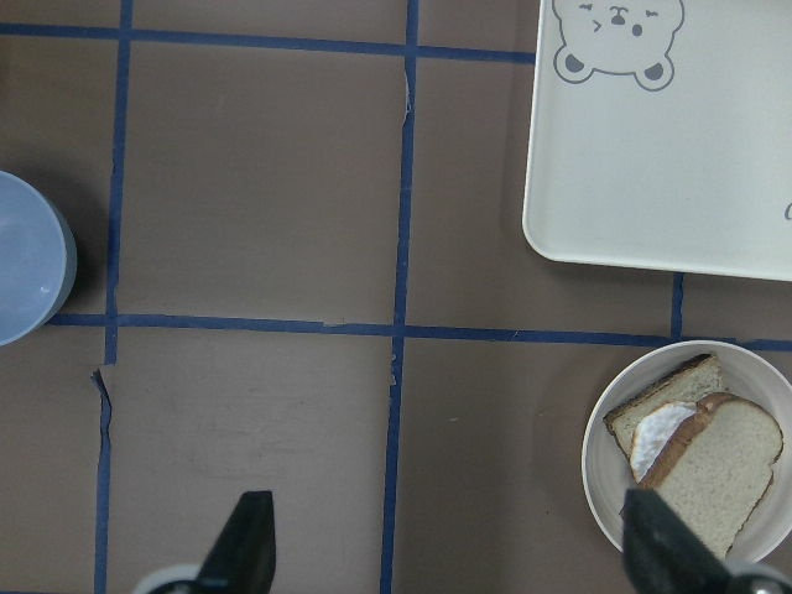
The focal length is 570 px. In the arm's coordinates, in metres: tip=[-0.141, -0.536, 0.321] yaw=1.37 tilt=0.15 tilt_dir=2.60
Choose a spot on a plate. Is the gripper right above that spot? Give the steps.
Plate: at (751, 378)
Spot straight below the gripper: (399, 376)
Gap right in the picture ≈ 0.300 m
Gap up in the picture ≈ -0.008 m
Picture right, in the arm's axes = (cos(yaw), sin(yaw)) = (cos(1.37), sin(1.37)) = (0.199, 0.980)
Picture up, in the arm's axes = (-sin(yaw), cos(yaw)) = (-0.980, 0.199)
Move = gap right × picture right + gap up × picture up = 0.300 × (0.199, 0.980) + (-0.008) × (-0.980, 0.199) = (0.068, 0.292) m
Goal = tip + move = (-0.141, -0.536) + (0.068, 0.292) = (-0.073, -0.244) m
Length of the move = √(0.068² + 0.292²) = 0.300 m
Lined up (within 0.02 m)? 0.300 ≥ 0.02, so no
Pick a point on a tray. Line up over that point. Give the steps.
Tray: at (661, 145)
Spot straight below the gripper: (399, 376)
Gap right in the picture ≈ 0.230 m
Gap up in the picture ≈ 0.194 m
Picture right, in the arm's axes = (cos(yaw), sin(yaw)) = (cos(1.37), sin(1.37)) = (0.199, 0.980)
Picture up, in the arm's axes = (-sin(yaw), cos(yaw)) = (-0.980, 0.199)
Move = gap right × picture right + gap up × picture up = 0.230 × (0.199, 0.980) + 0.194 × (-0.980, 0.199) = (-0.144, 0.264) m
Goal = tip + move = (-0.141, -0.536) + (-0.144, 0.264) = (-0.285, -0.272) m
Length of the move = √((-0.144)² + 0.264²) = 0.301 m
Lined up to begin with (within 0.02 m)? 0.301 ≥ 0.02, so no
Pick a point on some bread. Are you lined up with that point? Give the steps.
Bread: at (697, 378)
Spot straight below the gripper: (399, 376)
Gap right in the picture ≈ 0.248 m
Gap up in the picture ≈ -0.006 m
Picture right, in the arm's axes = (cos(yaw), sin(yaw)) = (cos(1.37), sin(1.37)) = (0.199, 0.980)
Picture up, in the arm's axes = (-sin(yaw), cos(yaw)) = (-0.980, 0.199)
Move = gap right × picture right + gap up × picture up = 0.248 × (0.199, 0.980) + (-0.006) × (-0.980, 0.199) = (0.055, 0.242) m
Goal = tip + move = (-0.141, -0.536) + (0.055, 0.242) = (-0.086, -0.294) m
Length of the move = √(0.055² + 0.242²) = 0.248 m
Lined up (within 0.02 m)? 0.248 ≥ 0.02, so no
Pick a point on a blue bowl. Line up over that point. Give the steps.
Blue bowl: at (37, 240)
Spot straight below the gripper: (399, 376)
Gap right in the picture ≈ -0.292 m
Gap up in the picture ≈ 0.120 m
Picture right, in the arm's axes = (cos(yaw), sin(yaw)) = (cos(1.37), sin(1.37)) = (0.199, 0.980)
Picture up, in the arm's axes = (-sin(yaw), cos(yaw)) = (-0.980, 0.199)
Move = gap right × picture right + gap up × picture up = -0.292 × (0.199, 0.980) + 0.120 × (-0.980, 0.199) = (-0.176, -0.262) m
Goal = tip + move = (-0.141, -0.536) + (-0.176, -0.262) = (-0.317, -0.798) m
Length of the move = √((-0.176)² + (-0.262)²) = 0.316 m
Lined up to begin with (within 0.02 m)? 0.316 ≥ 0.02, so no
